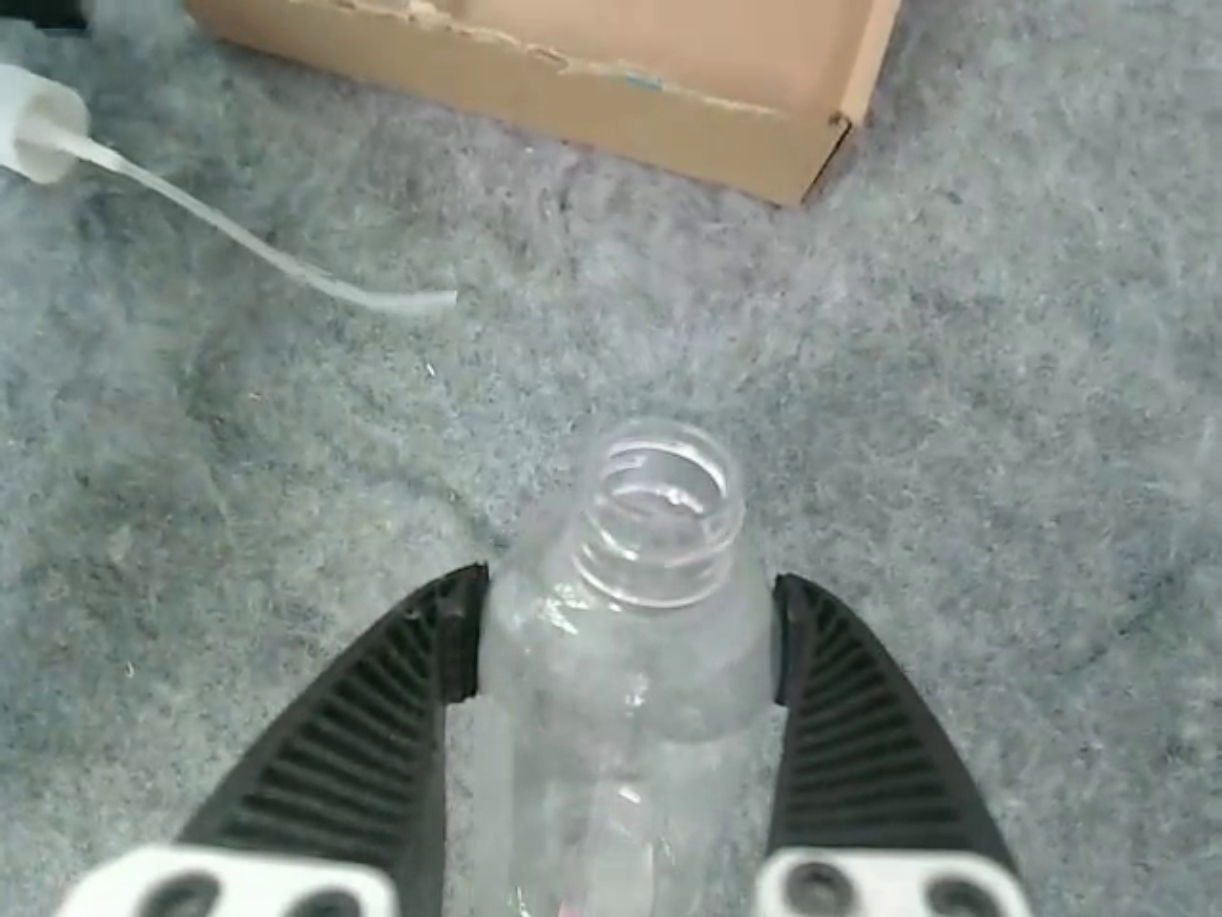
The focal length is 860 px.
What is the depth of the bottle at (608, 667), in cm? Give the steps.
Physical size ≈ 4.3 cm
Edges: (480, 667), (774, 667)
Size in the image = 774 − 480 = 294 px
Distance from the camera = focal length × physical size / size in the image = 860 × 4.3 / 294 = 12.6 cm
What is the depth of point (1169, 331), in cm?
20.5
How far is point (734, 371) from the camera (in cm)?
20.9
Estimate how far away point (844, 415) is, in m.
0.21
